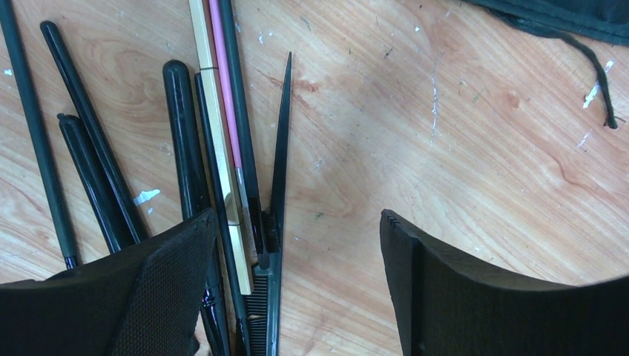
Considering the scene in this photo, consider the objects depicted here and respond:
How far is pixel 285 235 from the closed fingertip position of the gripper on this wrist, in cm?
2.6

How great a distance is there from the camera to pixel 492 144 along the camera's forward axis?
0.169 m

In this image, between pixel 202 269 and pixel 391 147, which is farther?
pixel 391 147

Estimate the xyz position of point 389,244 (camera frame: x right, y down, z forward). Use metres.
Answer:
(0.031, 0.028, 0.129)

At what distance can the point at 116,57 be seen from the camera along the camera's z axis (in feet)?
0.456

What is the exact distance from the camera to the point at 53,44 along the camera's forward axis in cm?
13.1

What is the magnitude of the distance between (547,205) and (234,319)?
0.192 meters

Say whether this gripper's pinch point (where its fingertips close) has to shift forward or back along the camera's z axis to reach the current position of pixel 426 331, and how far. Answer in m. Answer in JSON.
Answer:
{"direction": "back", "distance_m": 0.061}

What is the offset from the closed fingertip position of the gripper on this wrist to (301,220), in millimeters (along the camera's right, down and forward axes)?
(1, 4, 20)

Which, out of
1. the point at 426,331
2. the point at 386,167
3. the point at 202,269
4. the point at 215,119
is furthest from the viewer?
the point at 386,167

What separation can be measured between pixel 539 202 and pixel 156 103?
0.212 meters

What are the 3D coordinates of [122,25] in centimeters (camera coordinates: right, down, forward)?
(-8.1, -6.5, 13.6)

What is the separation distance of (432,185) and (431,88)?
0.051 metres

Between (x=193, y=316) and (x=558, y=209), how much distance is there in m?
0.202

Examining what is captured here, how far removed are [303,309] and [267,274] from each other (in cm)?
3.3

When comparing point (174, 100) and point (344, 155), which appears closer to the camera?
point (174, 100)

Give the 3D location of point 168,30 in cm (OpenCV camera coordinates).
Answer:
(-6.2, -6.4, 13.8)

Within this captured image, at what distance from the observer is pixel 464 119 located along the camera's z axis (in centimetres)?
16.4

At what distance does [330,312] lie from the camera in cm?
18.7

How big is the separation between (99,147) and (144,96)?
0.031 metres

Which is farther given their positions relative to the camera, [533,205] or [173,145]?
[533,205]

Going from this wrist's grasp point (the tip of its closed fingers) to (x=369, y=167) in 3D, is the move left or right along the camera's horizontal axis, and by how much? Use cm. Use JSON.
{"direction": "right", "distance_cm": 3.6}

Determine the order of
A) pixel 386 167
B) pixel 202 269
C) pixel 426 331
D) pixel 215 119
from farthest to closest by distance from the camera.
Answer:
pixel 386 167 > pixel 215 119 > pixel 202 269 > pixel 426 331

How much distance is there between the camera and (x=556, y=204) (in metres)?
0.184

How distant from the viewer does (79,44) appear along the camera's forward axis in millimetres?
136

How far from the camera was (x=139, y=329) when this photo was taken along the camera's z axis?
7.9cm

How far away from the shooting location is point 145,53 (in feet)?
0.458
